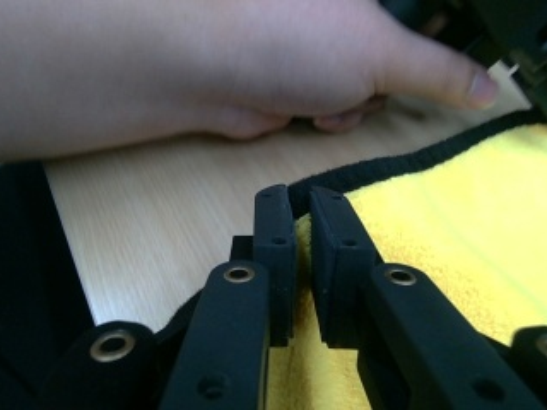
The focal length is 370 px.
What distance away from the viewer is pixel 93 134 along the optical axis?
16.2cm

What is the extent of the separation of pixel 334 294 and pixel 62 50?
0.423 feet

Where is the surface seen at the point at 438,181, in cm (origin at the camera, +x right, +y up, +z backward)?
(8.1, 1.1, -18.3)

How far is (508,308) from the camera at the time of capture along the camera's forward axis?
0.140 m

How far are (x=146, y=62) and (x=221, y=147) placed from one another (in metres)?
0.065

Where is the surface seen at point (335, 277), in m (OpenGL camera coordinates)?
(0.013, -0.016, -0.080)

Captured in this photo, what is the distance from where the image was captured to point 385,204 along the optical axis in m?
0.166

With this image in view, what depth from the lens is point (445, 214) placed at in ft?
0.567

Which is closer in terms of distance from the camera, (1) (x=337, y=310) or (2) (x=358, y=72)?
(1) (x=337, y=310)

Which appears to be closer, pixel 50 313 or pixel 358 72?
pixel 358 72

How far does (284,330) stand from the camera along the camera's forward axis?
0.279 ft

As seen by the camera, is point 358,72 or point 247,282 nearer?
point 247,282

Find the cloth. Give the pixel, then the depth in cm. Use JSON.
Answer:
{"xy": [488, 222], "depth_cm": 17.5}

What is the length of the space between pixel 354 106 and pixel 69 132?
130mm

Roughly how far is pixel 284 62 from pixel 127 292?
117 millimetres

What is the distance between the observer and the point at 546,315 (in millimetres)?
145

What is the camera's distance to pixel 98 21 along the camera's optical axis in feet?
0.435

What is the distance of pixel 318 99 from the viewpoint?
17.0 cm
